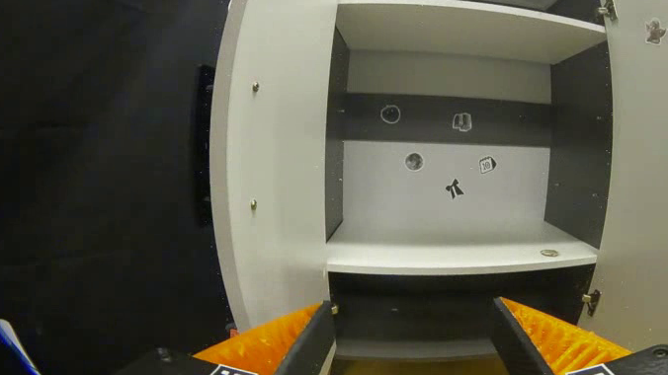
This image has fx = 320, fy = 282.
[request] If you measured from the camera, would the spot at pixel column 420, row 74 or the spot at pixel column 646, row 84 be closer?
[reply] the spot at pixel column 646, row 84
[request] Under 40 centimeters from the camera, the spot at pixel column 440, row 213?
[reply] no
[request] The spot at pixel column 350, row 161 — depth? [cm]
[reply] 71.2 centimeters
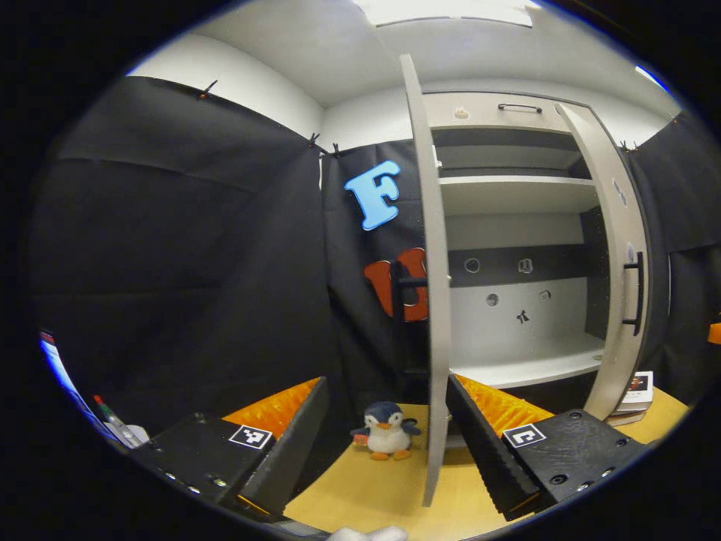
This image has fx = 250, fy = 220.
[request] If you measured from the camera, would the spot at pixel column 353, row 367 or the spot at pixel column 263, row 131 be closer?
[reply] the spot at pixel column 263, row 131
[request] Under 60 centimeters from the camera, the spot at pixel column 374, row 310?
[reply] no
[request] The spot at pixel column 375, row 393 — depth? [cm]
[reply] 116.0 centimeters
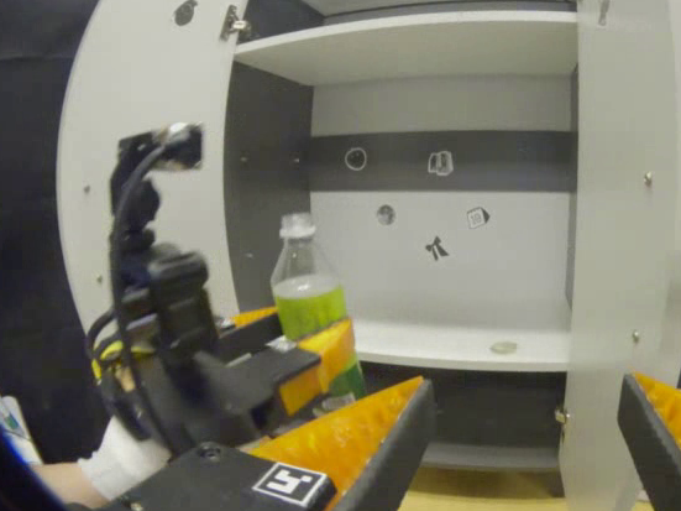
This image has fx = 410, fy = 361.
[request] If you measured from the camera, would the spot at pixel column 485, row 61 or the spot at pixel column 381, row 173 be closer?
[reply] the spot at pixel column 485, row 61
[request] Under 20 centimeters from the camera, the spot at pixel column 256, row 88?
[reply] no
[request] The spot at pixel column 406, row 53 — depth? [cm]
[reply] 51.7 centimeters
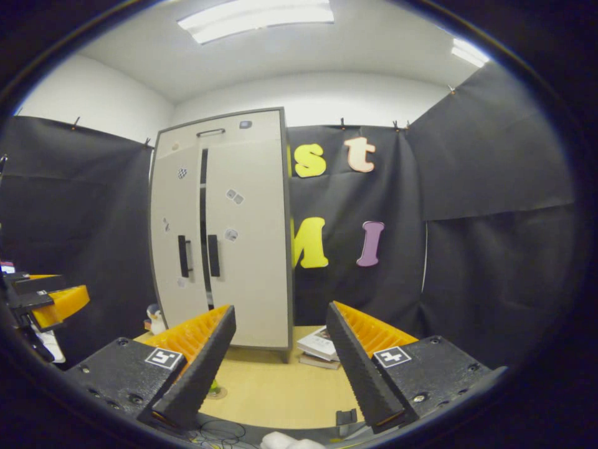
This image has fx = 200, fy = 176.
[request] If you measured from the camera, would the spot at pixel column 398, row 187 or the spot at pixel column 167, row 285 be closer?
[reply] the spot at pixel column 167, row 285
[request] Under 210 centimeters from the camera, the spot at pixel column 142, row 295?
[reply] yes
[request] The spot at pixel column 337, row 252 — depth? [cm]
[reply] 113.2 centimeters
